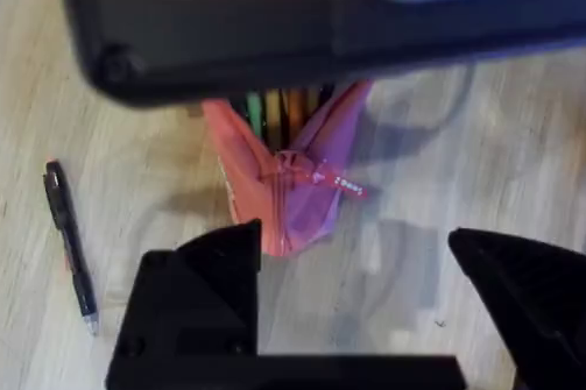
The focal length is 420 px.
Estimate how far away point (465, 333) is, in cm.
33.7
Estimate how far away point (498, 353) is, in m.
0.336
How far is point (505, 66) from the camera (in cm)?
35.3
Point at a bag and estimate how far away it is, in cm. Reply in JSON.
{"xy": [286, 185], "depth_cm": 25.8}
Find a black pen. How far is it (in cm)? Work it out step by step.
Pixel: (56, 182)
Opposite edges: (50, 161), (93, 334)
Span in the image = sqrt((93 - 50)**2 + (334 - 161)**2) = 178 px
Actual span ~ 14.4 cm
Distance from the camera = focal length * actual span / span in the image = 420 * 14.4 / 178 = 34.0 cm
